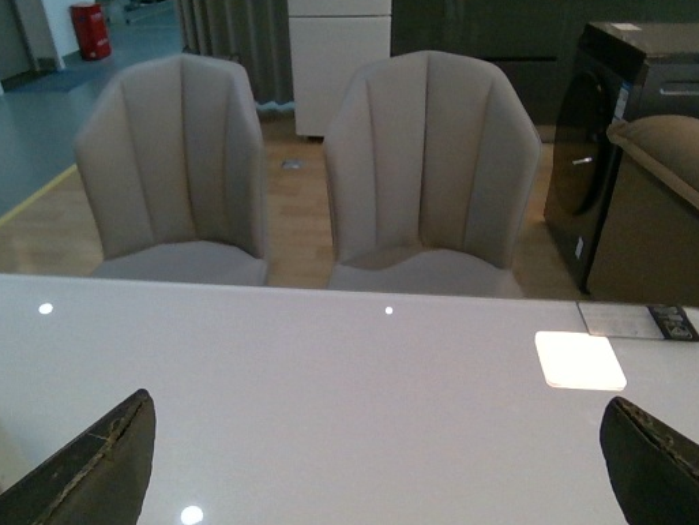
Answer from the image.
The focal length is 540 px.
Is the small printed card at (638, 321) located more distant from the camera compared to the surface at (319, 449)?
yes
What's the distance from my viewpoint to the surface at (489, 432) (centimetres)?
55 cm
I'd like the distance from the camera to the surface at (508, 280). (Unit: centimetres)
118 cm
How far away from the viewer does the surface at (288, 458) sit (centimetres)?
51 cm
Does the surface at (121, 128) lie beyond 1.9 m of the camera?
no
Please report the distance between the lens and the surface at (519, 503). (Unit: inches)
19 in
